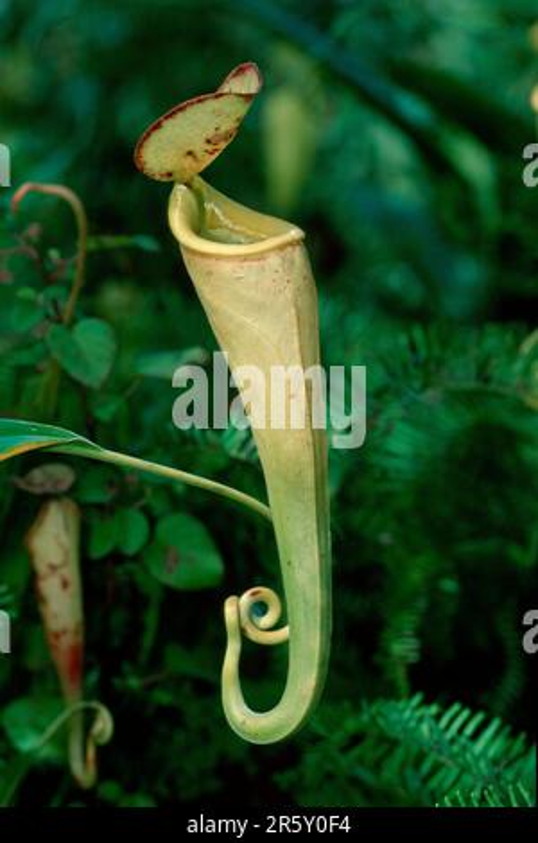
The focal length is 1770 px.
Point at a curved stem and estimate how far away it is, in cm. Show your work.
Location: (169, 476)
Edges: (51, 449), (268, 506)
Size in the image = √((268 - 51)² + (506 - 449)²) = 224 px
Physical size ≈ 6.0 cm
Distance from the camera = focal length × physical size / size in the image = 1770 × 6.0 / 224 = 47.4 cm
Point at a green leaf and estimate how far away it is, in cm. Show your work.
Location: (185, 555)
Edges: (160, 521), (210, 587)
Size in the image = √((210 - 160)² + (587 - 521)²) = 83 px
Physical size ≈ 2.7 cm
Distance from the camera = focal length × physical size / size in the image = 1770 × 2.7 / 83 = 57.6 cm
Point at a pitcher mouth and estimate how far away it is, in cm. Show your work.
Location: (225, 223)
Edges: (169, 207), (300, 241)
Size in the image = √((300 - 169)² + (241 - 207)²) = 135 px
Physical size ≈ 3.8 cm
Distance from the camera = focal length × physical size / size in the image = 1770 × 3.8 / 135 = 49.8 cm
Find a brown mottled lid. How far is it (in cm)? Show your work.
Location: (198, 128)
Edges: (146, 174), (260, 76)
Size in the image = √((260 - 146)² + (174 - 76)²) = 150 px
Physical size ≈ 4.0 cm
Distance from the camera = focal length × physical size / size in the image = 1770 × 4.0 / 150 = 47.2 cm
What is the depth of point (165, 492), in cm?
58.7
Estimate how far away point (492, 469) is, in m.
0.744
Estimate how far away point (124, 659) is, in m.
0.612
